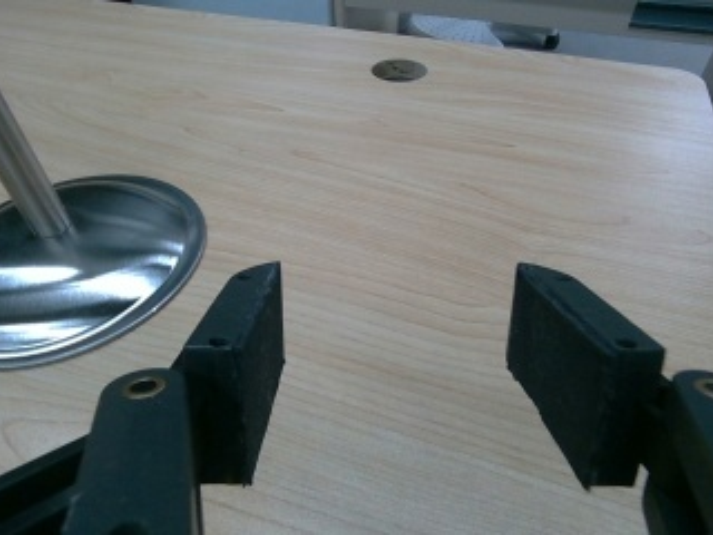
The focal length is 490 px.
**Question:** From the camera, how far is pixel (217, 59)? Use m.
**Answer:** about 0.456 meters

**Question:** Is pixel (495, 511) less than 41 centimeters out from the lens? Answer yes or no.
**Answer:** yes

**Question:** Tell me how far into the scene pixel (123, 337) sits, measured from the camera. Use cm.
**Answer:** about 22.1 centimeters

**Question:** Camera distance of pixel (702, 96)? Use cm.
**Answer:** about 38.6 centimeters

